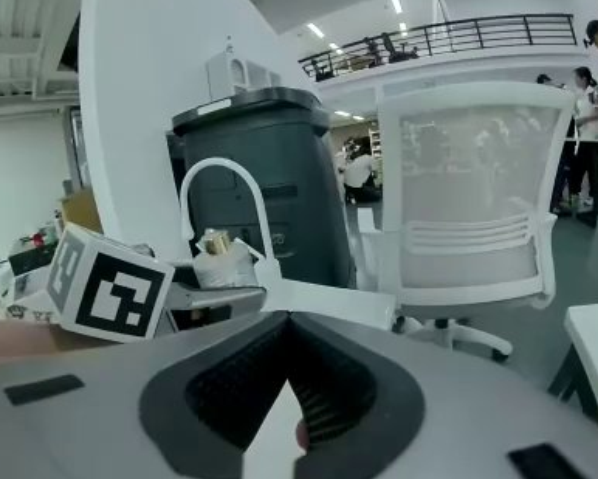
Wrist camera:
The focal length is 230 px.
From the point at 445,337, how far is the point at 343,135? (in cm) 549 centimeters
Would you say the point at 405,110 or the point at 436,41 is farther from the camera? The point at 436,41 is further.
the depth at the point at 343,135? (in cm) 538 centimeters.
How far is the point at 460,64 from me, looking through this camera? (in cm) 350 centimeters, roughly.
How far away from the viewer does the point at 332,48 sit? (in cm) About 459 centimeters from the camera.
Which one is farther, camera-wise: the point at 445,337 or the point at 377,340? the point at 445,337
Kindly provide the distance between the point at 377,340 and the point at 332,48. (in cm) 658 centimeters or so.
